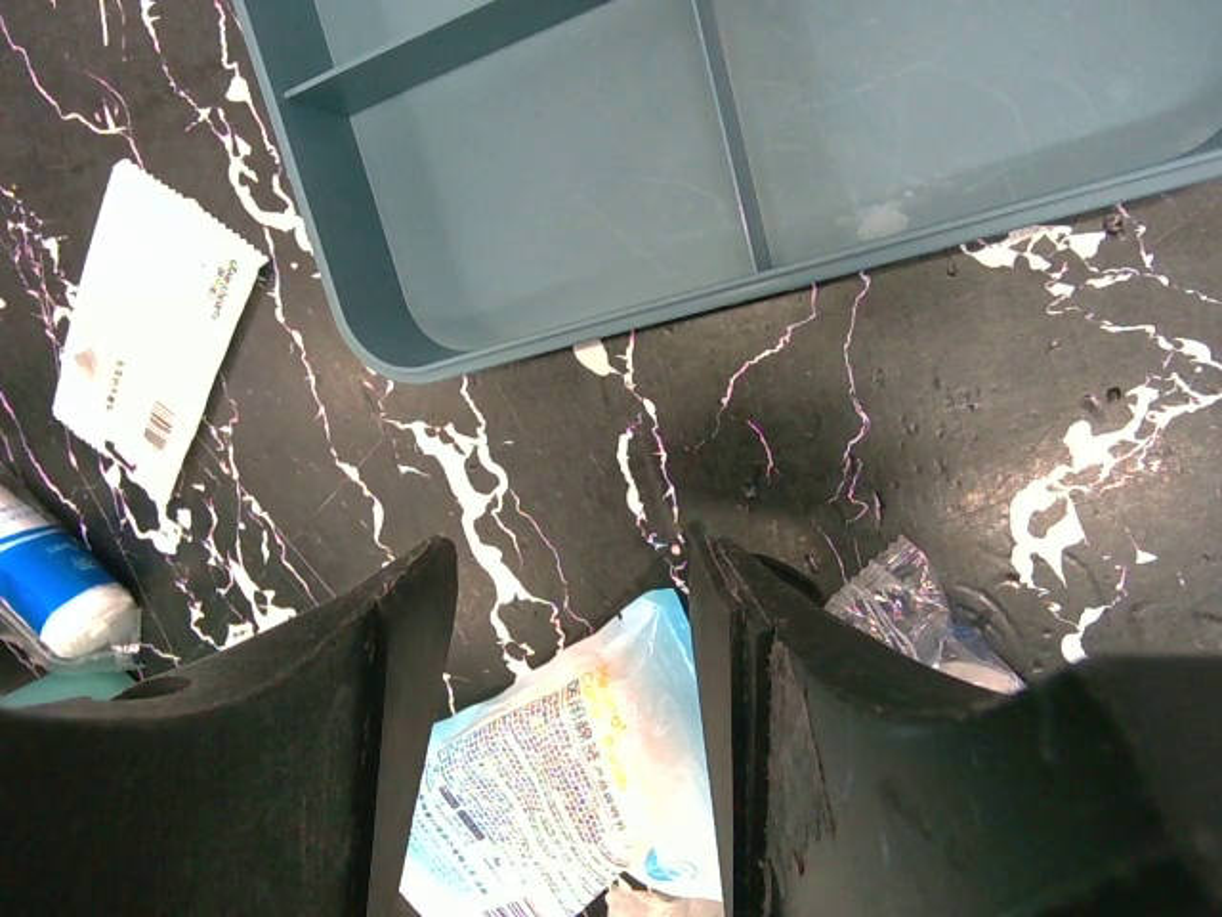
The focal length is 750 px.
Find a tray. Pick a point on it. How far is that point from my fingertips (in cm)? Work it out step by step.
Where the fingertips would meet: at (571, 550), depth ≈ 14.9 cm
Tray: at (531, 176), depth ≈ 19.6 cm
Forward = object depth - fingertip depth = 19.6 - 14.9 = 4.7 cm
Right of the fingertips ≈ -1.3 cm
Down from the fingertips ≈ -9.2 cm
Total distance = sqrt(forward^2 + right^2 + down^2) = sqrt(4.7^2 + (-1.3)^2 + (-9.2)^2) = 10.4 cm
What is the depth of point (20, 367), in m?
0.275
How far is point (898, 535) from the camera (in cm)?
19.2
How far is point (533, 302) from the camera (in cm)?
20.5
